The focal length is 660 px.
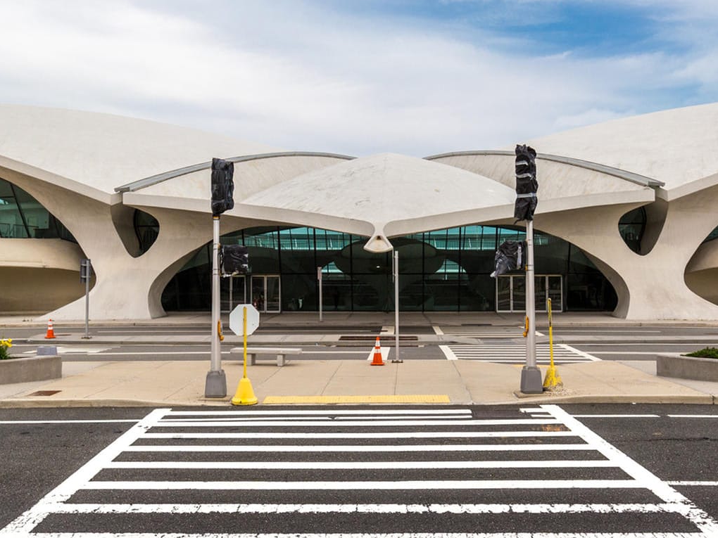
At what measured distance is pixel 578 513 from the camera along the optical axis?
5.45 metres

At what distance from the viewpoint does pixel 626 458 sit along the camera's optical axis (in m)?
7.24

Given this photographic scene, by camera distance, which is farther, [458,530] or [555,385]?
[555,385]

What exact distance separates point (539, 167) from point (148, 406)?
3001 cm

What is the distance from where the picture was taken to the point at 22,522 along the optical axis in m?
5.59

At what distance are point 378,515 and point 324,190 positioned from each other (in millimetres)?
30165

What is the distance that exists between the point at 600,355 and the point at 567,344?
308 centimetres

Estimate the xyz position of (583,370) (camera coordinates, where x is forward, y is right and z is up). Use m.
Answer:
(14.30, 5.05, -2.29)

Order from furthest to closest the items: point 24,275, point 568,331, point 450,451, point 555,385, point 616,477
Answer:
point 24,275
point 568,331
point 555,385
point 450,451
point 616,477

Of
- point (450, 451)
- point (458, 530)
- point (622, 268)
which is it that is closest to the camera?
point (458, 530)

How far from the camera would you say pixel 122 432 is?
362 inches

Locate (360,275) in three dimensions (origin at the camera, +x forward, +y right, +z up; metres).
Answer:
(38.78, 0.18, -0.40)

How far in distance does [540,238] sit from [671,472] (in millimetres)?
29785

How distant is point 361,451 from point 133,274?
94.3ft

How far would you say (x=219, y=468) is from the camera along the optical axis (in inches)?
280

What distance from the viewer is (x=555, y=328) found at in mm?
27358

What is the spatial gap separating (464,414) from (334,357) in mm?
8461

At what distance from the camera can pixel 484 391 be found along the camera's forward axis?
11832mm

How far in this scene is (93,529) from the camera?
17.6 ft

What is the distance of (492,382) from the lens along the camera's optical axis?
12.8 m

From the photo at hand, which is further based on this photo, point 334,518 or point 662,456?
point 662,456

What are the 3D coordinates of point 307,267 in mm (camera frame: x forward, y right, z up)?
(38704, -2940, 51)

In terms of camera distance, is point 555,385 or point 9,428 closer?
point 9,428
